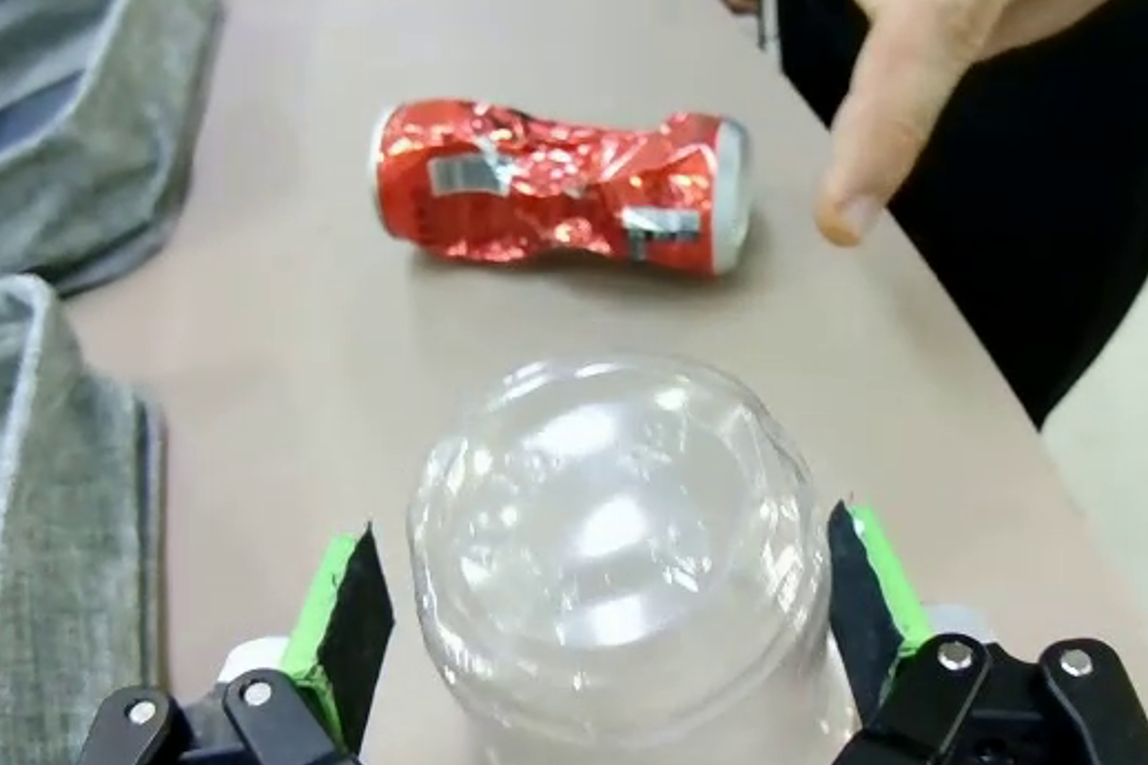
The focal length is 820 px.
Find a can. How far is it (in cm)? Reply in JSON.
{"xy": [564, 185], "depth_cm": 25.6}
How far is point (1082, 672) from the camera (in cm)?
8.2
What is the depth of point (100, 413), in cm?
22.9
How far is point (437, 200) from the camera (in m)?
0.269
